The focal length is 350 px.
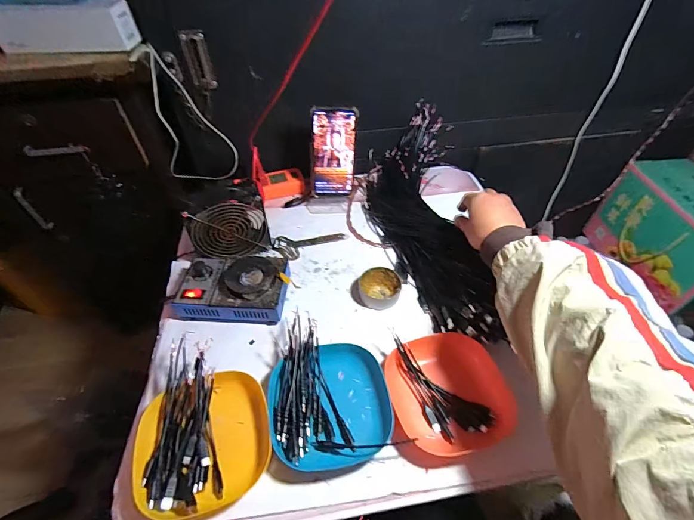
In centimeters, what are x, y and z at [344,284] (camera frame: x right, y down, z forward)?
(-0.4, 3.9, 56.4)

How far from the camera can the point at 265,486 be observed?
1.220ft

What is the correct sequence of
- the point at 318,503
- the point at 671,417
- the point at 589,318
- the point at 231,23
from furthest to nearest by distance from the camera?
1. the point at 231,23
2. the point at 318,503
3. the point at 589,318
4. the point at 671,417

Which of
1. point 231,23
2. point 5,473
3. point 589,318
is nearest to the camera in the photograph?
point 589,318

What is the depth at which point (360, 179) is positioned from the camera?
73.8 cm

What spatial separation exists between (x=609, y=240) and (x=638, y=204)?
0.132m

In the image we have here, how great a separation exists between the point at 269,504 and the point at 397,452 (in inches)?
5.69

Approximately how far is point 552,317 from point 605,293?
0.046 meters

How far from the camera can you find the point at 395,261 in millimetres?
589

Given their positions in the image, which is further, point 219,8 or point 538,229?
point 219,8

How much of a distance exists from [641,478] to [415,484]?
228 millimetres

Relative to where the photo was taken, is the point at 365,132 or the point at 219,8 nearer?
the point at 219,8

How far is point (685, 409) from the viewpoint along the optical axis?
212 millimetres

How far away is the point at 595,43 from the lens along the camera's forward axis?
0.636 m

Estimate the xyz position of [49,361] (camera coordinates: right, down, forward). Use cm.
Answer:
(-89.3, 30.5, 106.3)

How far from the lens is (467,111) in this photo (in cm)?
70.5

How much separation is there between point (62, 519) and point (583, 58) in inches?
55.23

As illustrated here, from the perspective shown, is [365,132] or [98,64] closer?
[98,64]

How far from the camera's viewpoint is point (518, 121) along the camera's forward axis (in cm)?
73.4

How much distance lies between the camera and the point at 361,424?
0.416 metres

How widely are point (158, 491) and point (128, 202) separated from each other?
0.549 m

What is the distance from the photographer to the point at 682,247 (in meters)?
0.733

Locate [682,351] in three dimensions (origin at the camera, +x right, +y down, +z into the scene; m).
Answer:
(0.233, 0.064, 0.246)
